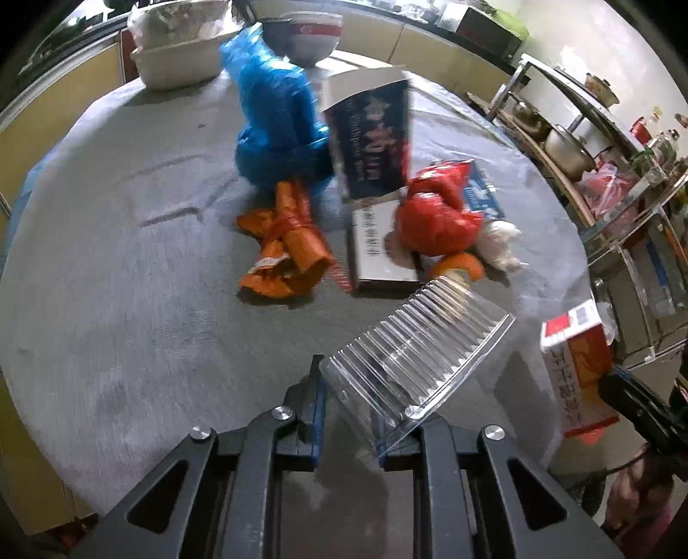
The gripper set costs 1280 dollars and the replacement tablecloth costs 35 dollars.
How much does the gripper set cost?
1280 dollars
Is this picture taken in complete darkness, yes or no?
No
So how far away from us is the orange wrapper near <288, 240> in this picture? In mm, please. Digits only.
145
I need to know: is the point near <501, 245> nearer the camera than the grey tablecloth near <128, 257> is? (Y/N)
N.
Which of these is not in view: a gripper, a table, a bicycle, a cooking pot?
Bicycle
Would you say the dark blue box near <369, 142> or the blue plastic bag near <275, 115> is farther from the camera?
dark blue box
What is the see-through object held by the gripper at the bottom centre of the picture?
A clear ribbed plastic container
